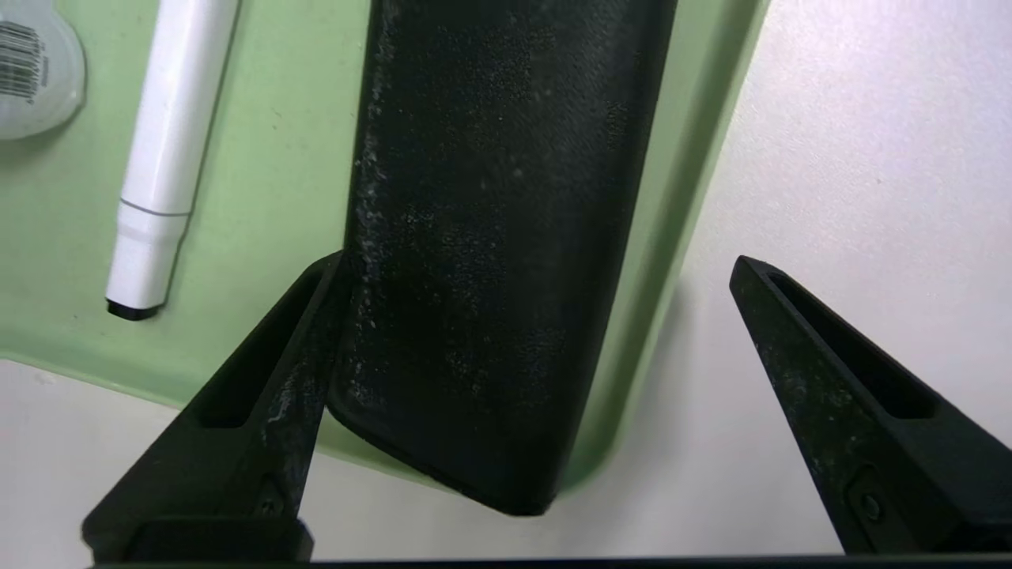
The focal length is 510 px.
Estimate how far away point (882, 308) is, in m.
0.144
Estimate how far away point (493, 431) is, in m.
0.122
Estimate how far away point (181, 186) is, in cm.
14.9
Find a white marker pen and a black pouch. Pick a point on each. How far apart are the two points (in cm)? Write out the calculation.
White marker pen: pixel (138, 258), depth: about 15.0 cm
Black pouch: pixel (511, 85), depth: about 10.7 cm
Gap across the image: about 11.5 cm
Depth gap = 15.0 - 10.7 = 4.3 cm
Straight-line distance = sqrt(gap across the image^2 + depth gap^2) = sqrt(11.5^2 + 4.3^2) = 12.3 cm
